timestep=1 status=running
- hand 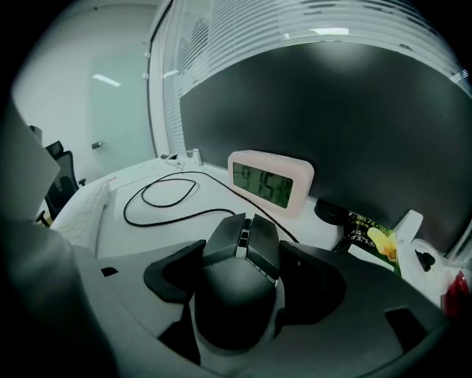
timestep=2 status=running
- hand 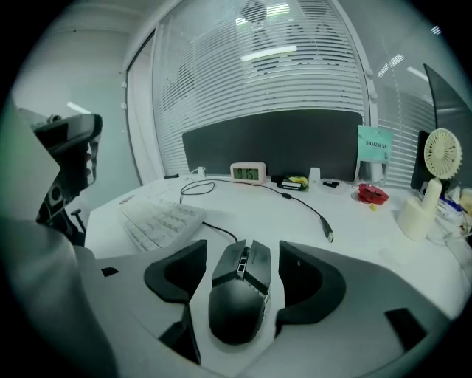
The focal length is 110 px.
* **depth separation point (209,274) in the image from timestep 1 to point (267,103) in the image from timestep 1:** 8 cm
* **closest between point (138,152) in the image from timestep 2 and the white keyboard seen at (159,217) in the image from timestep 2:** The white keyboard seen at (159,217) in the image from timestep 2
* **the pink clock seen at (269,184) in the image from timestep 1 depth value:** 15 cm
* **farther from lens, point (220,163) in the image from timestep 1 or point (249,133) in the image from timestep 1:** Point (220,163) in the image from timestep 1
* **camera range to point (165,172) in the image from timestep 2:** 83 cm
